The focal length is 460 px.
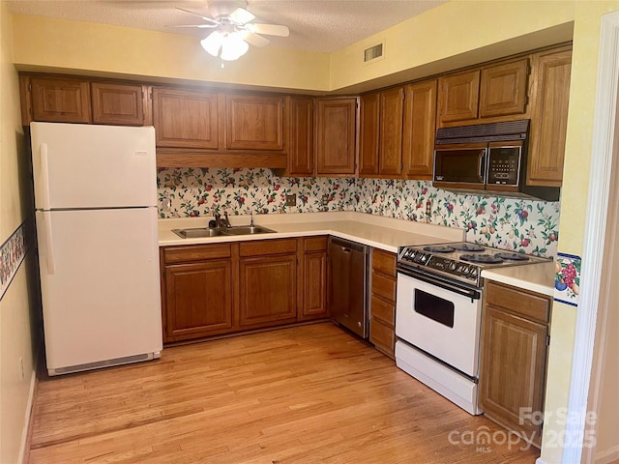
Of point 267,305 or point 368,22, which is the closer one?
point 368,22

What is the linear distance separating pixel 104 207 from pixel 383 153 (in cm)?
223

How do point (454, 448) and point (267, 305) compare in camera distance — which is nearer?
point (454, 448)

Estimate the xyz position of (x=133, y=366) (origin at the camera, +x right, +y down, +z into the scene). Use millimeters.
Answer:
(-1299, 999, 3424)

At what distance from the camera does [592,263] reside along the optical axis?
1.99 meters

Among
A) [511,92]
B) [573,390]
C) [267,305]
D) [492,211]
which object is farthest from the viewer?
[267,305]

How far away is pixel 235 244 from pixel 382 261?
1.22 m

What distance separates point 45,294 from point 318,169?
245 centimetres

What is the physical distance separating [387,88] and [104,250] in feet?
8.34

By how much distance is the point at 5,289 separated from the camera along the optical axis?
82.4 inches

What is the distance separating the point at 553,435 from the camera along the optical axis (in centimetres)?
220

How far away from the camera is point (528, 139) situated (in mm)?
2625

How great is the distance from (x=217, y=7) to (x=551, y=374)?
8.63 ft

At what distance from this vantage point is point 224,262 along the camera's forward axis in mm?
3830

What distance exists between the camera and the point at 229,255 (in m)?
3.83

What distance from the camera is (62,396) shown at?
117 inches

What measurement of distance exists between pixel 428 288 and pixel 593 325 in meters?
1.10

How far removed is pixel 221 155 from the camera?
156 inches

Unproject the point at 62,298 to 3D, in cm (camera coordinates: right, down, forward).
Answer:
(-168, 45, 315)

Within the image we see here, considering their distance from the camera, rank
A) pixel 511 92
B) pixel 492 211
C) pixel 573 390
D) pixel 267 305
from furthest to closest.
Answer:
pixel 267 305 > pixel 492 211 > pixel 511 92 > pixel 573 390

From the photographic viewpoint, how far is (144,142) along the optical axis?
3248 millimetres

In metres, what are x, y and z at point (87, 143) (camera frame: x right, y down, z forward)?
(-1.48, -0.59, 3.08)
